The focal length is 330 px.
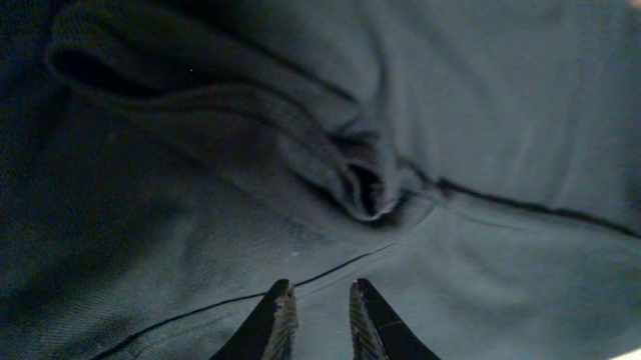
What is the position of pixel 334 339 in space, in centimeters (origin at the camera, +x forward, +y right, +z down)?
(17.8, 0.6, 8.8)

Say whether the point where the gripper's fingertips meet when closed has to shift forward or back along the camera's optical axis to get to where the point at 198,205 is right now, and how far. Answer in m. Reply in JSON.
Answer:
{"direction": "forward", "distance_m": 0.047}

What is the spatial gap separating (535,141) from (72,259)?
0.942 feet

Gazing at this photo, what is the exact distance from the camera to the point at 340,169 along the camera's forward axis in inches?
6.46

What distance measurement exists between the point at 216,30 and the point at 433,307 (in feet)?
0.656

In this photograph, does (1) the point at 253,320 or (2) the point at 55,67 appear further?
(2) the point at 55,67

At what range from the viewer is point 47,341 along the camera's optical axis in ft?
0.401

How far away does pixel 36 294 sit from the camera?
0.392 ft

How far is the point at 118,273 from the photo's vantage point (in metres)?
0.131

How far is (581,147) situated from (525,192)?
0.079 metres

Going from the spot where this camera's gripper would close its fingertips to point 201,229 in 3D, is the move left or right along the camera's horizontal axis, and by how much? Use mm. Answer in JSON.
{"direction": "left", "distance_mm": 53}

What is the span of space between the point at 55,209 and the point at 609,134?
39.5 cm

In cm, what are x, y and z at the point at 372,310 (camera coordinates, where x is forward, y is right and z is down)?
(7.3, 1.1, 2.9)

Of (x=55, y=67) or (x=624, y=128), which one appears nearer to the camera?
(x=55, y=67)

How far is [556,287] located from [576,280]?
1.14 inches

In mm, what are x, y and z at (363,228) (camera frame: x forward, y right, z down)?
(177, 22, 26)

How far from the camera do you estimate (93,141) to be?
0.124m

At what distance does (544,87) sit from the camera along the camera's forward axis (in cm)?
24.1

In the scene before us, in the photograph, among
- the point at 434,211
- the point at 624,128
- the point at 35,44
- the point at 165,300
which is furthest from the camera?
the point at 624,128

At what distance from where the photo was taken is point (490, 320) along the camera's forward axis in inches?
9.22

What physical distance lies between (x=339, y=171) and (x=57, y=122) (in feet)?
0.383

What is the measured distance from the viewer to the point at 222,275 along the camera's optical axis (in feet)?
0.491

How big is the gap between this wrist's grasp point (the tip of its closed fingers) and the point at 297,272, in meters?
0.073

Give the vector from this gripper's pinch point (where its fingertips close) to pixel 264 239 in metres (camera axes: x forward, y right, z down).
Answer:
(0.061, -0.027, -0.005)

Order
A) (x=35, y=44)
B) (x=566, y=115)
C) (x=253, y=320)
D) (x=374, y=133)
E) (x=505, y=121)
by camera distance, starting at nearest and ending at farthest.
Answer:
(x=253, y=320) → (x=35, y=44) → (x=374, y=133) → (x=505, y=121) → (x=566, y=115)

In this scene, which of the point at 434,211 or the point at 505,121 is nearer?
the point at 434,211

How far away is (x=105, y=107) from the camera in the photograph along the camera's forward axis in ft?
0.408
